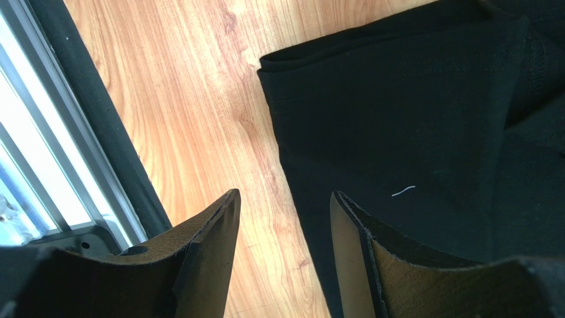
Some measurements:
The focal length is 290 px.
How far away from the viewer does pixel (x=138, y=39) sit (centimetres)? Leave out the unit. 16
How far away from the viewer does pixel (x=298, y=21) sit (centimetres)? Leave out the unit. 16
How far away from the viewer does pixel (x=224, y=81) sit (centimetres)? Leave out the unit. 17
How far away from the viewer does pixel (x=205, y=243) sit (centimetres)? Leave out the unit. 8
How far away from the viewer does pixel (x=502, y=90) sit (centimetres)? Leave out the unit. 16
